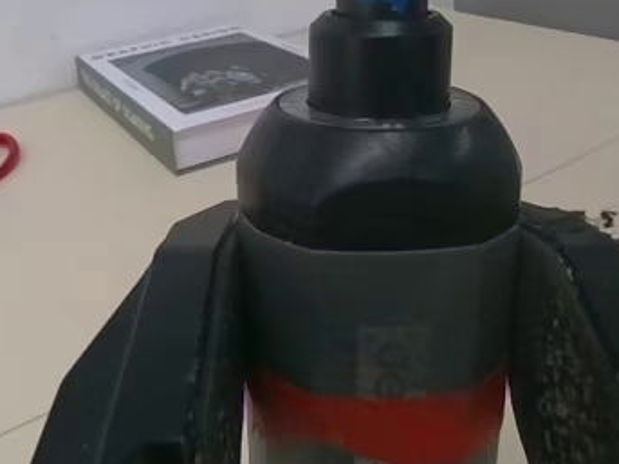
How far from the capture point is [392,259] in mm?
75

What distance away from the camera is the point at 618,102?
490mm

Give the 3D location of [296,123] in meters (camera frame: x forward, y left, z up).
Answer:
(0.078, 0.001, 0.012)

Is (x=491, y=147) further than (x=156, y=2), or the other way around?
(x=156, y=2)

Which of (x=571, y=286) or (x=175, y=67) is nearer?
(x=571, y=286)

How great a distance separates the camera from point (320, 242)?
7.6cm

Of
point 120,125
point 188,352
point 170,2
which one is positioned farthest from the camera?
point 170,2

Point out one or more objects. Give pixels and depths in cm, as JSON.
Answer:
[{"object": "screwdriver", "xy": [379, 266], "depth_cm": 7.6}]

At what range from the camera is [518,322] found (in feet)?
0.28

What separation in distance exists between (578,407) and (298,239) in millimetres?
32

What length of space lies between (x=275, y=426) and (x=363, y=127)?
0.129ft

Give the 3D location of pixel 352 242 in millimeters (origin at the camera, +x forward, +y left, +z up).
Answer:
(75, -5, -1)

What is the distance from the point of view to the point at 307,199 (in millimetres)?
75

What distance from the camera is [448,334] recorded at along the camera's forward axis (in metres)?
0.08

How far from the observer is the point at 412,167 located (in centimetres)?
7.3

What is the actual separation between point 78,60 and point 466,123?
1.900 ft

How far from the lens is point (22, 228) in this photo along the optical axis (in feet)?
1.30

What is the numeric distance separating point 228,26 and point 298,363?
60.4cm
